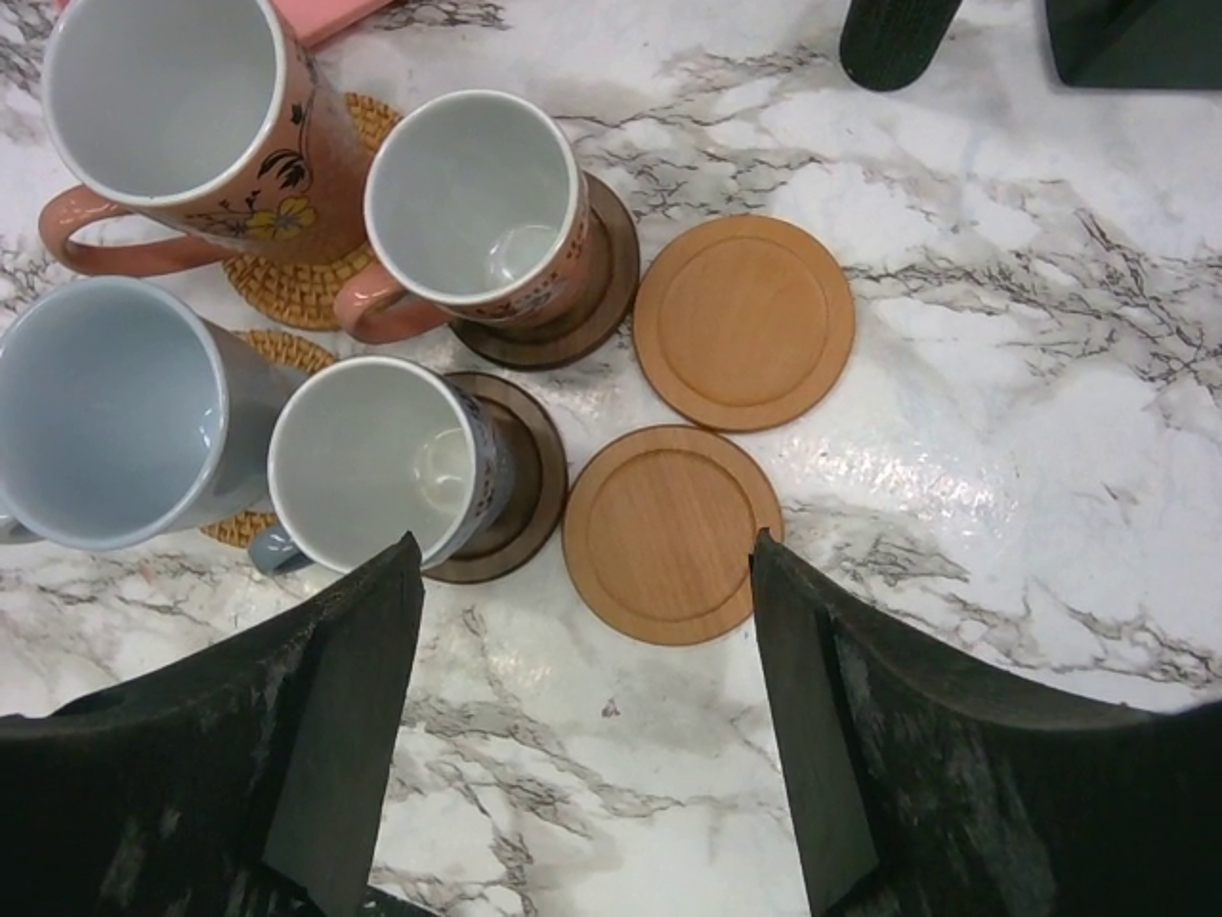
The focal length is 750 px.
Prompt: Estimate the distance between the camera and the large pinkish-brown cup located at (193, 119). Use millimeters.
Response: roughly 279 millimeters

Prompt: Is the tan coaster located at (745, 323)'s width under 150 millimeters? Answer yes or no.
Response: yes

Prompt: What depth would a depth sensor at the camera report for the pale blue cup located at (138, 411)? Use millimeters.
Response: roughly 280 millimeters

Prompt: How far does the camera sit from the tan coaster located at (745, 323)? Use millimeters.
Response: roughly 307 millimeters

